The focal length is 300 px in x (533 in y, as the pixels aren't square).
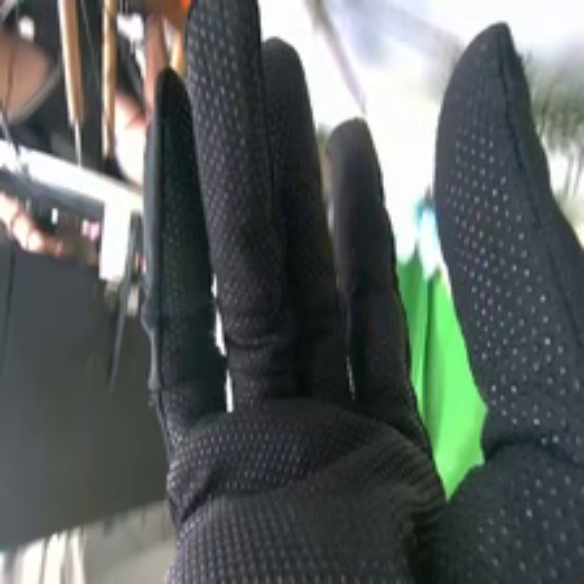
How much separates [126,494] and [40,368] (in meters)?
0.26

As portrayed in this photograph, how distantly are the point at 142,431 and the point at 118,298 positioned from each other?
0.21 meters

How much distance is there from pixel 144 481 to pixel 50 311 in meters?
0.33

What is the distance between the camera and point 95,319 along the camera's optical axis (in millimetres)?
675

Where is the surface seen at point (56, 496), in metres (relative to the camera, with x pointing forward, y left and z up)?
(0.632, 0.517, -0.252)

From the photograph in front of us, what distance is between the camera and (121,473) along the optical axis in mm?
732

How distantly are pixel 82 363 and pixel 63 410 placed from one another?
6.3 centimetres

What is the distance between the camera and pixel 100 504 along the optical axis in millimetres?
695

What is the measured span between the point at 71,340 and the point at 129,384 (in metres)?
0.14

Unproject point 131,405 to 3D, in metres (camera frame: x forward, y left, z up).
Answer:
(0.747, 0.416, -0.166)

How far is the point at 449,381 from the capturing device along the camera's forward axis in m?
1.29

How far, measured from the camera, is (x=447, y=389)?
129.5 centimetres

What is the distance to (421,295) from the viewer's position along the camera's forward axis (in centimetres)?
140.0

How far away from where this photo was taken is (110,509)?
71.4 cm

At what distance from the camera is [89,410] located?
2.206 ft

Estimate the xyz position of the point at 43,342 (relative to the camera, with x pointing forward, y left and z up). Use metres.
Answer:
(0.611, 0.527, -0.062)

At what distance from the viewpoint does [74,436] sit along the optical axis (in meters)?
0.65
